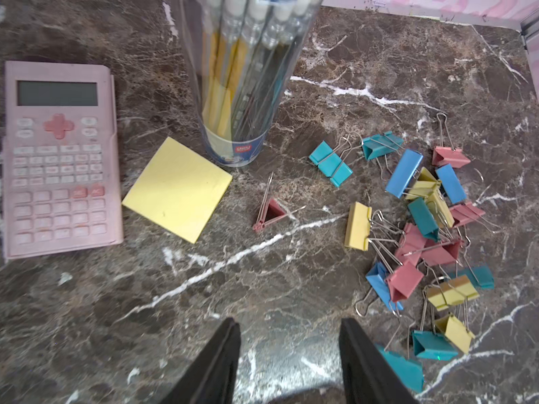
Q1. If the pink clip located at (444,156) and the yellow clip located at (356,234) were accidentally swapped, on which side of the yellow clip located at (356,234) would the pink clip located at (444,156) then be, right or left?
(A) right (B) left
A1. (B) left

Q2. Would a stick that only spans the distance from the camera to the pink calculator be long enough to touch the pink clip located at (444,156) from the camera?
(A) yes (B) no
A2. (B) no

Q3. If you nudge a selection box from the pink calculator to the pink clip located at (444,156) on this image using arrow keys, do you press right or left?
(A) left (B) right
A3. (B) right

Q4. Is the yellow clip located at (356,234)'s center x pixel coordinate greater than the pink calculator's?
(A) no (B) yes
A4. (B) yes

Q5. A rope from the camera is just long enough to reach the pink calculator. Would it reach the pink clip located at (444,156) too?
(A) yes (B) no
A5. (B) no

